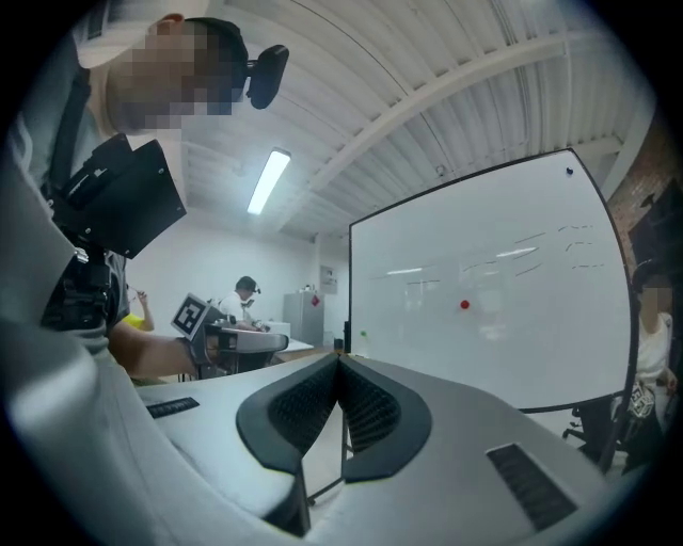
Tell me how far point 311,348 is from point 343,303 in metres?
2.043

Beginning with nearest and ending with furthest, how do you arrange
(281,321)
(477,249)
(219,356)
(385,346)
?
(219,356) < (477,249) < (385,346) < (281,321)

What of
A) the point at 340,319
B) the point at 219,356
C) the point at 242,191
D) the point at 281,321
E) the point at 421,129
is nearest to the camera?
the point at 219,356

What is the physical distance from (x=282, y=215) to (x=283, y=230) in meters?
0.541

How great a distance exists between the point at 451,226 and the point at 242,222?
3.633 m

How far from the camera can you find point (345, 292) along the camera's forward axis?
422.6 cm

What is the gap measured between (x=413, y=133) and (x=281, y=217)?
9.191 ft

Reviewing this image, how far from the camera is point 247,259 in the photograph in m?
2.991

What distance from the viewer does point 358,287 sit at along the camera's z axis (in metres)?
0.955

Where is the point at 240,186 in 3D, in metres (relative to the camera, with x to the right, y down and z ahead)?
(-1.742, -1.508, 2.387)

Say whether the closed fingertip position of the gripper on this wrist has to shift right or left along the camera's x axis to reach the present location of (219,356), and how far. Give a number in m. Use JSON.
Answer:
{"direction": "left", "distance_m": 0.179}

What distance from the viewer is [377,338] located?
0.796 m

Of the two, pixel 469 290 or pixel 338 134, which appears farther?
pixel 338 134

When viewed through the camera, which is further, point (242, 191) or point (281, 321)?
point (281, 321)

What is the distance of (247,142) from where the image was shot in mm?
1633

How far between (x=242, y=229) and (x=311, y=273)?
1841 mm

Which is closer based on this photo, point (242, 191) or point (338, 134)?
point (338, 134)

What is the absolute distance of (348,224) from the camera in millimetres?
3763

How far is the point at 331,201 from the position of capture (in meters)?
2.836

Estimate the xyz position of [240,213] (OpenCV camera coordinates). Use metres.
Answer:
(-2.134, -1.247, 3.058)

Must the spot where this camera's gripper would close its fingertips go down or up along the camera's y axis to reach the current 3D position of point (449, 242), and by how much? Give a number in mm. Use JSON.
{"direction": "up", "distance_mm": 183}

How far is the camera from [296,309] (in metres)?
2.941

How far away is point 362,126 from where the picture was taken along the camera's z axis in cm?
153.3

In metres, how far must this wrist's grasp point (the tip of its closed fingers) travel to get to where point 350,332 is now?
0.874

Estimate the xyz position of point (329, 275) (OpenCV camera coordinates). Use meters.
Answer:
(-0.258, 0.104, 3.993)

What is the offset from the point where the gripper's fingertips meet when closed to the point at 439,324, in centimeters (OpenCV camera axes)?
(43.2, 17.5, 50.0)

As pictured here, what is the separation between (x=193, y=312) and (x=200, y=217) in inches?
141.01
